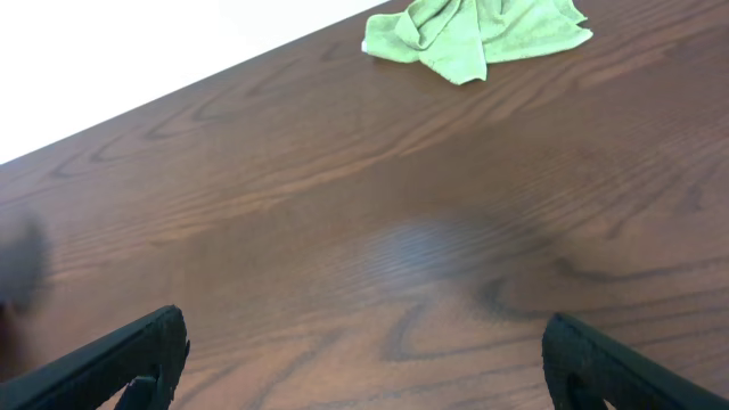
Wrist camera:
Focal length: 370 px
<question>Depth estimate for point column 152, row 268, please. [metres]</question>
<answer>0.467 metres, roughly.</answer>
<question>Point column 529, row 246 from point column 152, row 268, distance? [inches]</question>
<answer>They're about 17.4 inches apart.</answer>
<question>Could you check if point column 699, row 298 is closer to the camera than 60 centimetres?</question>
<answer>yes</answer>
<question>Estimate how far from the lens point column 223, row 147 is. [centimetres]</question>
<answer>It's roughly 55.6 centimetres from the lens.</answer>
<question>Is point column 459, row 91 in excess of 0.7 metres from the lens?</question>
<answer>no</answer>
